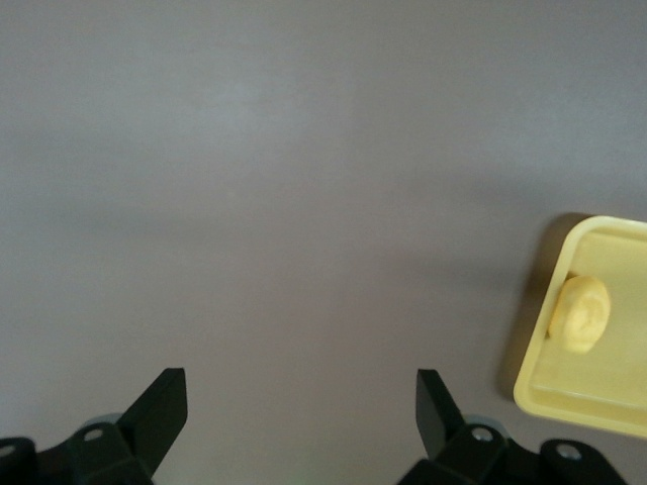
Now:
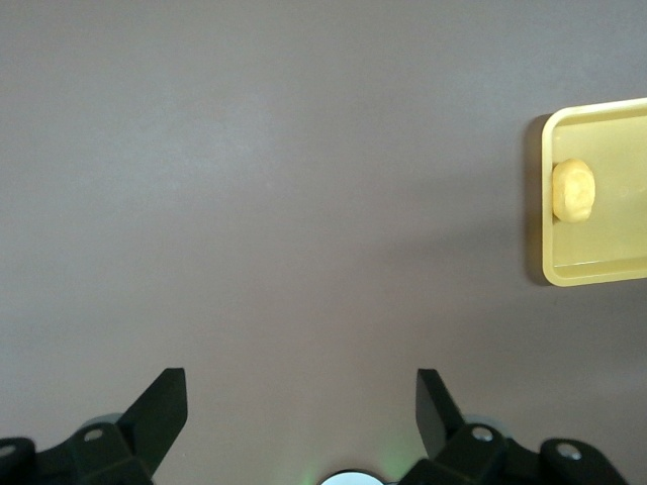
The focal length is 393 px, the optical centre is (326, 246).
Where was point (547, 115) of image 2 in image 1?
[582, 215]
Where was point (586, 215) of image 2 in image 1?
[585, 350]
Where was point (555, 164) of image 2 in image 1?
[570, 275]
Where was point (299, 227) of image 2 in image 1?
[253, 252]
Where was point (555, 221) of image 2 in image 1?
[547, 338]
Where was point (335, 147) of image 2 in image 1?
[317, 174]
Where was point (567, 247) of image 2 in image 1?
[553, 370]
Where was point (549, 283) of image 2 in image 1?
[515, 403]
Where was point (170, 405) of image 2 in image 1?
on the gripper
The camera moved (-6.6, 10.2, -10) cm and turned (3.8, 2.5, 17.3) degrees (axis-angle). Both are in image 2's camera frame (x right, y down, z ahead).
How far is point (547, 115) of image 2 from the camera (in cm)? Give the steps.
Match in image 1: (582, 215)
Lens distortion: small
Corrected for the turn = (582, 215) rotated by (-3.8, -2.5, -17.3) degrees = (540, 172)
Parallax in y = 172 - 115 = 57 px
Pixels from centre = 172 - 246 = -74 px
Depth = (focal length * move down - pixels from centre * move ahead) / parallax = (393 * 10.2 - (-74) * (-10)) / 57 = (4008.6 - 740) / 57 = 3268.6 / 57 = 57.3 cm
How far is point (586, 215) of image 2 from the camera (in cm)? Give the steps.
Match in image 1: (585, 350)
Lens distortion: small
Corrected for the turn = (585, 350) rotated by (-3.8, -2.5, -17.3) degrees = (587, 296)
Parallax in y = 296 - 215 = 81 px
Pixels from centre = 296 - 246 = 50 px
Depth = (focal length * move down - pixels from centre * move ahead) / parallax = (393 * 10.2 - 50 * (-10)) / 81 = (4008.6 - (-500)) / 81 = 4508.6 / 81 = 55.7 cm
